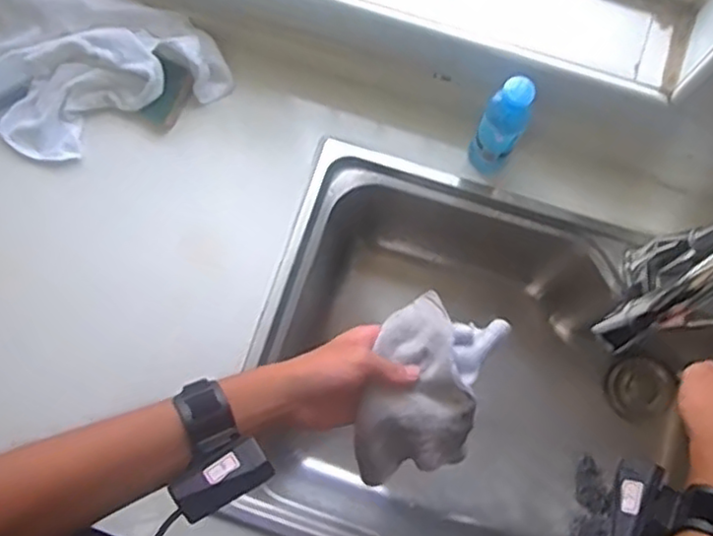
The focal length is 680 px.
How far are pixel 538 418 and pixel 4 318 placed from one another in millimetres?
768

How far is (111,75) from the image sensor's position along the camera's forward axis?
822 millimetres

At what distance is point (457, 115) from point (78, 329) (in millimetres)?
573

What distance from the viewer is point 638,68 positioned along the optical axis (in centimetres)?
70.3

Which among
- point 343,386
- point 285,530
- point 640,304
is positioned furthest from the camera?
point 285,530

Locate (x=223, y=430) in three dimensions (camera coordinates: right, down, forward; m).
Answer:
(-0.099, 0.121, 0.510)

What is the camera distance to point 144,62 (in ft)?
2.640

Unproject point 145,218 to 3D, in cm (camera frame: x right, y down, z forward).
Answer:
(-27.3, -6.4, 88.5)

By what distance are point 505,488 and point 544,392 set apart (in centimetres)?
17.4

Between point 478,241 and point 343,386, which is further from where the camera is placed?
point 478,241

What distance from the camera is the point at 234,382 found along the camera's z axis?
21.04 inches

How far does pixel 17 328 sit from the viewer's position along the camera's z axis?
2.874ft

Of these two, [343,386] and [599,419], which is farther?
[599,419]

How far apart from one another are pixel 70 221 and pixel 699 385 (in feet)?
2.406

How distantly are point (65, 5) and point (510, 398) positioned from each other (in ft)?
2.696

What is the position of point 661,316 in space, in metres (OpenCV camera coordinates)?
(0.201, 0.032, 0.452)

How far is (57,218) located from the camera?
2.852 feet

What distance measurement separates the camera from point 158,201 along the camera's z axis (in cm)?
88.1

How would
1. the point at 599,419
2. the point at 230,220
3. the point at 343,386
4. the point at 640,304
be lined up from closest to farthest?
the point at 640,304 < the point at 343,386 < the point at 230,220 < the point at 599,419

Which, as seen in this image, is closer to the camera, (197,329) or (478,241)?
(197,329)

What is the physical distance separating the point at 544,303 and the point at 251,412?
0.639m

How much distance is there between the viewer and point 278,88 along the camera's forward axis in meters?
0.901

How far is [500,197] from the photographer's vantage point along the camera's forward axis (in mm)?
853
